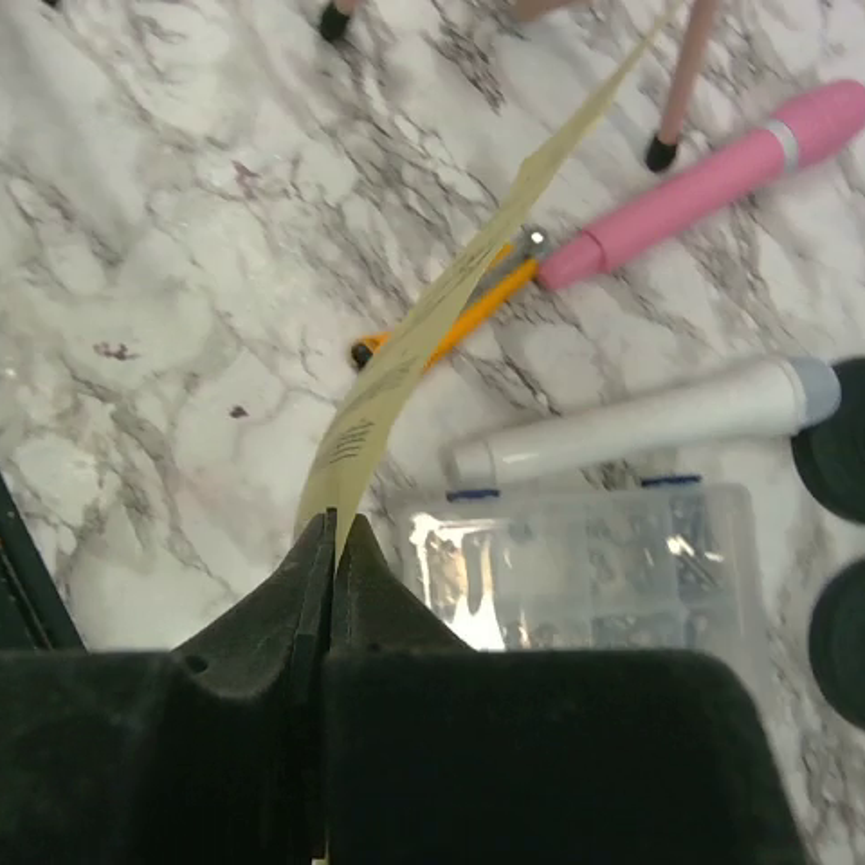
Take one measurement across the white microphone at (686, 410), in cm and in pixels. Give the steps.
Actual span ≈ 23.3 cm
Opposite edges: (447, 452), (838, 385)
Apparent span = √((838 - 447)² + (452 - 385)²) = 397 px
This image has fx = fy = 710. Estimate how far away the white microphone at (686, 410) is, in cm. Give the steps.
Distance = focal length × actual span / apparent span = 710 × 23.3 / 397 = 41.7 cm
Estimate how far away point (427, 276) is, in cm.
44.4
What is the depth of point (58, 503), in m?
0.413
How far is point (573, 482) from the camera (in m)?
0.438
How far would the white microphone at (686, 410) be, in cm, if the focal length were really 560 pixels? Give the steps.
Distance = focal length × actual span / apparent span = 560 × 23.3 / 397 = 32.9 cm
